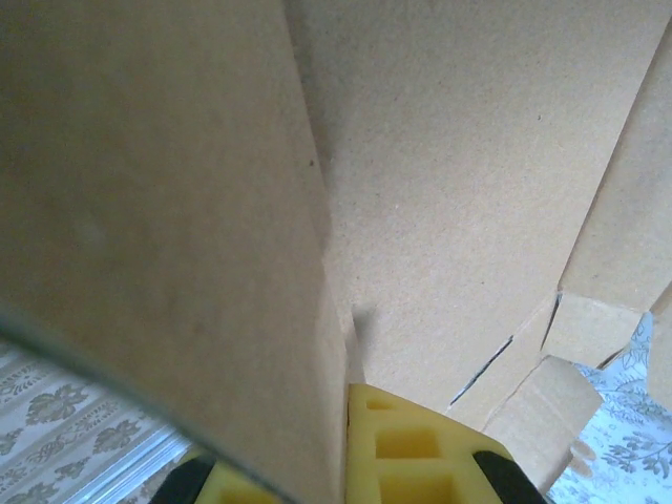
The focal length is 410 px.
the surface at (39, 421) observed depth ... 20.6 inches.
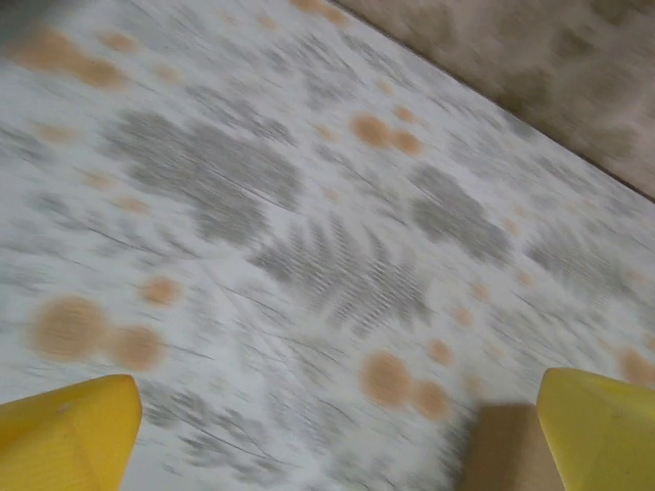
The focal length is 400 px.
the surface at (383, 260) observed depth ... 13.6 inches.
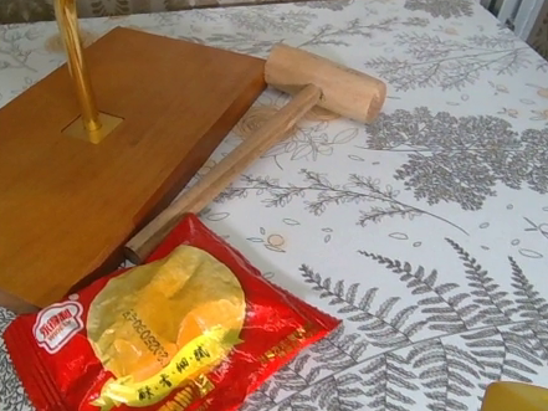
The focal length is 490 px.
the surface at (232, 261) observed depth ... 7.9 inches.
